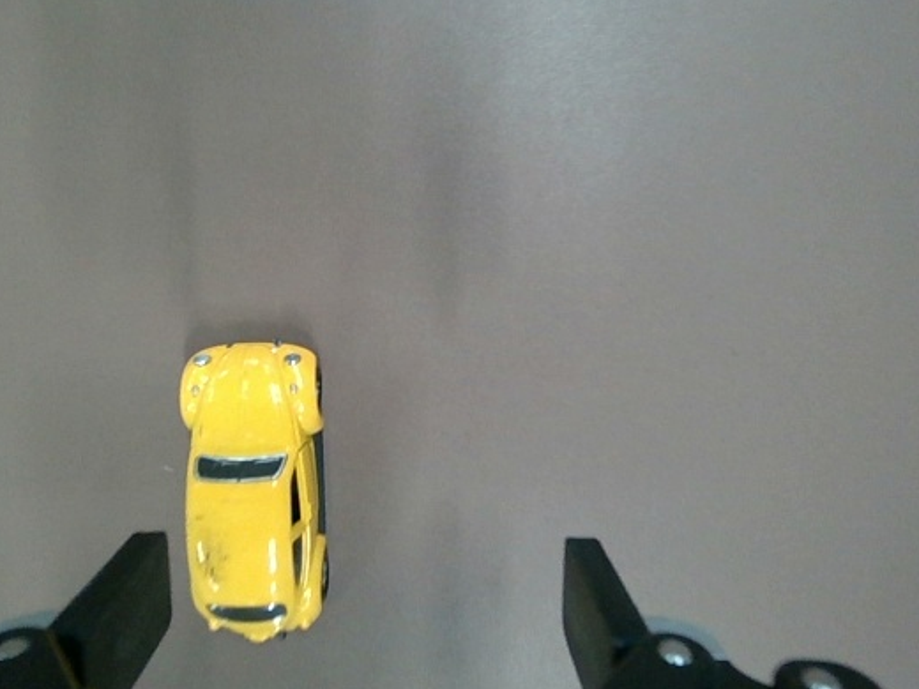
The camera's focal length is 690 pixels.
Tell me the actual length of the yellow beetle car at (250, 401).
[A] 0.10 metres
[B] 0.20 metres
[C] 0.40 metres
[D] 0.80 metres

A

Width of the yellow beetle car at (250, 401) please.
[A] 0.03 metres
[B] 0.05 metres
[C] 0.11 metres
[D] 0.07 metres

B

